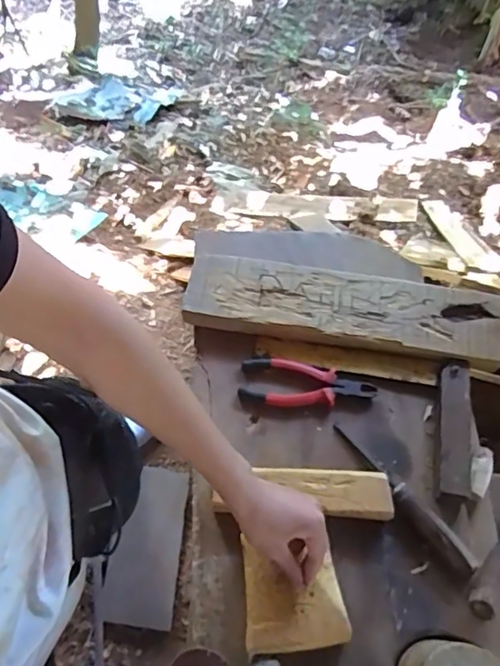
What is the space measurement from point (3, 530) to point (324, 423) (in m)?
0.45

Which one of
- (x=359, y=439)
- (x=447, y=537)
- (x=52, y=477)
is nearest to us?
(x=52, y=477)

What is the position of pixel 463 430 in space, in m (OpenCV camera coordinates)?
(0.284, 0.133, 0.746)

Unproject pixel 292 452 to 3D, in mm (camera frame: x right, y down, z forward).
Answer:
(56, 163, 734)

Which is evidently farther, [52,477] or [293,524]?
[293,524]

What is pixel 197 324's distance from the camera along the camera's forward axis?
0.81 m

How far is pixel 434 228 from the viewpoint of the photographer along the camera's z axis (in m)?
2.69

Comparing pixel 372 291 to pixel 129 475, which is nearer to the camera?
pixel 129 475

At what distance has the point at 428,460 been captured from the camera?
73.3cm

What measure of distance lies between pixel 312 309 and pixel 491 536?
386mm

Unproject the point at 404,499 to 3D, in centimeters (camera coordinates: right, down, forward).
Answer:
(19.4, 21.2, 69.5)

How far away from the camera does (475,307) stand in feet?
2.66

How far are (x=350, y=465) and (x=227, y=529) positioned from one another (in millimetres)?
182

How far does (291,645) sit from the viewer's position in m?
0.59

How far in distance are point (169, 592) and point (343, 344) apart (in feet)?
2.80

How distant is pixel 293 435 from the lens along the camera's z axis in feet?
2.44

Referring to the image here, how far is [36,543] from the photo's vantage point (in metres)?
0.44

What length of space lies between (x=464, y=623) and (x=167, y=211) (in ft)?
7.46

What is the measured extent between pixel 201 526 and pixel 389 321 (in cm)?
38.5

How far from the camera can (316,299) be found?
80.5cm

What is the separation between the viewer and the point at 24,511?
1.411 ft

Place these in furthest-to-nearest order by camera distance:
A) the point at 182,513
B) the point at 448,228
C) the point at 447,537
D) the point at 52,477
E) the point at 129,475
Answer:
the point at 448,228 > the point at 182,513 > the point at 447,537 > the point at 129,475 > the point at 52,477

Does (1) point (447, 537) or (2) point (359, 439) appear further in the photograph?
(2) point (359, 439)
